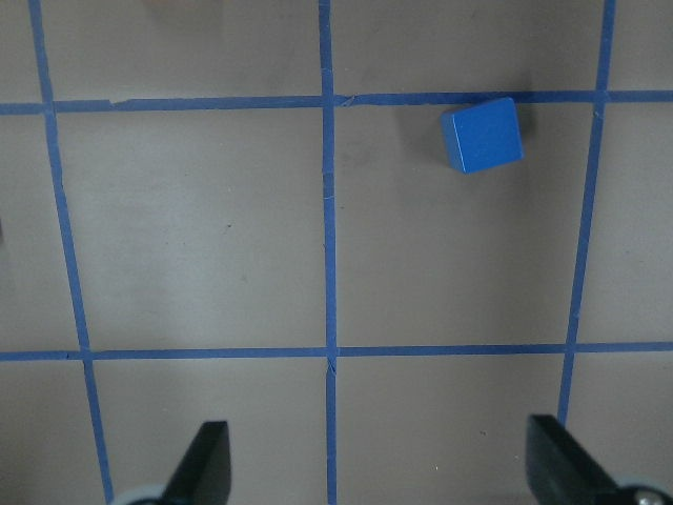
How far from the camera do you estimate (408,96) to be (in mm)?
423

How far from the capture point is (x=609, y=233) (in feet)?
1.492

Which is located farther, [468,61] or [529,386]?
[529,386]

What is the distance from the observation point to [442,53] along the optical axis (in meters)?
0.414

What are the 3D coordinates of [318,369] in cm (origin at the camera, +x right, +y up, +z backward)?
(-2.1, -11.8, -49.3)

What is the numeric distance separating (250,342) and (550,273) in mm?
298

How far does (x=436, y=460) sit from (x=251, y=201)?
1.093 feet

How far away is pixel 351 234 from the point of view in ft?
1.496

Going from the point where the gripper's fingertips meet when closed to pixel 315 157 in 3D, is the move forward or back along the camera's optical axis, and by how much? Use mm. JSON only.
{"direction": "forward", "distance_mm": 277}

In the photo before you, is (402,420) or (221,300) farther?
(402,420)

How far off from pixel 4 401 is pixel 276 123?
1.320ft

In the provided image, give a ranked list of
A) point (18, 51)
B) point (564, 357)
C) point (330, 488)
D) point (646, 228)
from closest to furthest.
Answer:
point (18, 51) → point (646, 228) → point (564, 357) → point (330, 488)

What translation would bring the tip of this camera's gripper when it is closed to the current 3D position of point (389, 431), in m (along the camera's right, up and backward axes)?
(0.041, -0.130, -0.351)

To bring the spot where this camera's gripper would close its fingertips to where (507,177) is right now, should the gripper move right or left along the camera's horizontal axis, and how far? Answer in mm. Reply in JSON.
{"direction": "right", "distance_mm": 140}

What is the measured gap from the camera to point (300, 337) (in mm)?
484

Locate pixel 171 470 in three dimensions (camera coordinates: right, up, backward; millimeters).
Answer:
(-179, -235, -525)

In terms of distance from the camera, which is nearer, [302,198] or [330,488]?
[302,198]

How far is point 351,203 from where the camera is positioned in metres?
0.448

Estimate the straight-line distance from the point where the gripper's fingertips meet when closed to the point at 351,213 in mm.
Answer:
305

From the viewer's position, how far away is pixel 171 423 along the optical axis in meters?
0.510

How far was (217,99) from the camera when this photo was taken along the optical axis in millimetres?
425

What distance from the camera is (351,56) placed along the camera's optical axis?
1.363ft

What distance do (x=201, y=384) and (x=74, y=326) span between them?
0.448 feet

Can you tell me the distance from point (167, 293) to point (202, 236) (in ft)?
0.222

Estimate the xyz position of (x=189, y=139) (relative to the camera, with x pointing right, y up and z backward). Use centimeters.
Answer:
(-13.2, 10.0, -43.4)

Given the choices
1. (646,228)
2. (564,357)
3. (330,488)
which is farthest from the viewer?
(330,488)

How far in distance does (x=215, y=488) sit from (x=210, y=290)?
0.355 meters
